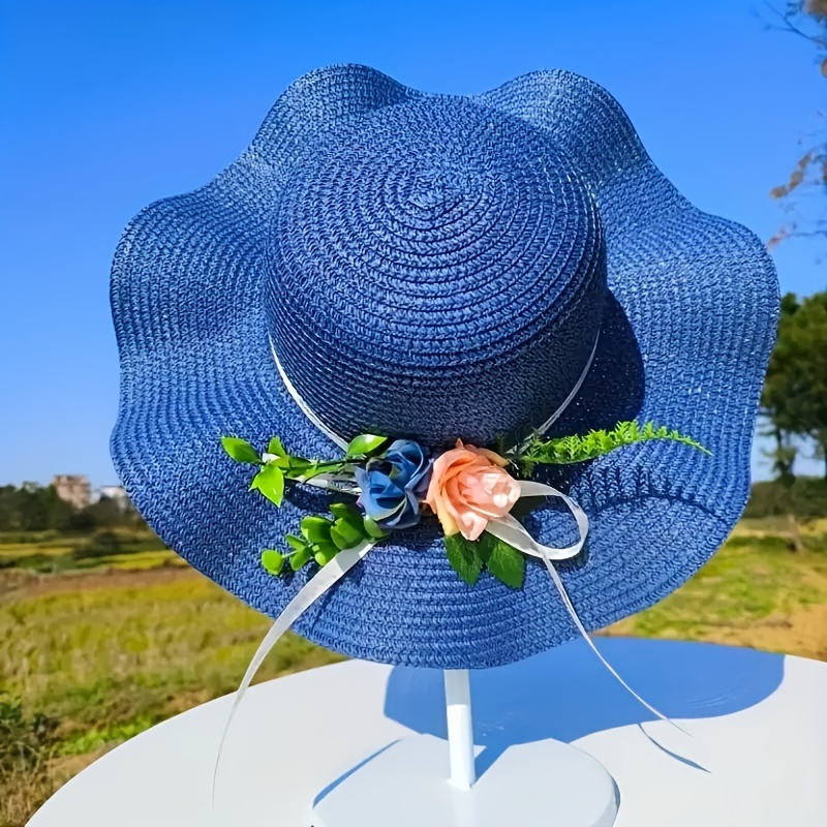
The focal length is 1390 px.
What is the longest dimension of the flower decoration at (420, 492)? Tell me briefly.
Roughly 24.0 cm.
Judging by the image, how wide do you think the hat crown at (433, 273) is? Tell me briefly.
Something like 17.8 cm.
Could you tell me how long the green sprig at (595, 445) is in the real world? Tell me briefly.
It's about 10.0 cm long.
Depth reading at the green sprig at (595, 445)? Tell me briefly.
72.5 cm from the camera.
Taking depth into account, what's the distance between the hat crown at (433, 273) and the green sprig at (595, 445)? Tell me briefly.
Estimated: 12.4 cm.
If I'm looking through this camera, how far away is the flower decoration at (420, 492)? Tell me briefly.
Looks like 72.9 cm.
